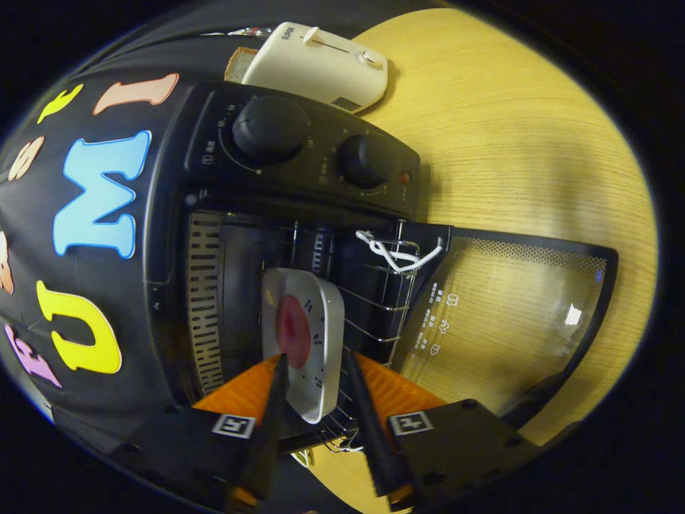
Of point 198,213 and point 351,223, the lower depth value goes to point 198,213.
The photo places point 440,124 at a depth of 16.3 cm.
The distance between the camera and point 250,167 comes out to 9.4 cm.
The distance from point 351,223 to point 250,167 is 7.0 cm.
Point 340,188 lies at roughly 12.5 cm from the camera.
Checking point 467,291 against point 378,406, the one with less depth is point 378,406.
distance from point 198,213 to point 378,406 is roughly 13.3 cm
